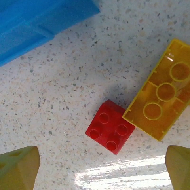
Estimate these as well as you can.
Operator: For the TCP to reach the upturned yellow lego near (168, 100), what translation is needed in the TCP frame?
Robot: 4.5 cm right, then 2.4 cm up, then 2.4 cm forward
Operator: From the tips of the fingers, how far forward along the approach axis is the small red lego near (110, 132)?
Robot: roughly 2.9 cm
Operator: what sideways move puts the gripper in line with the small red lego near (110, 132)?
Robot: 0.7 cm right
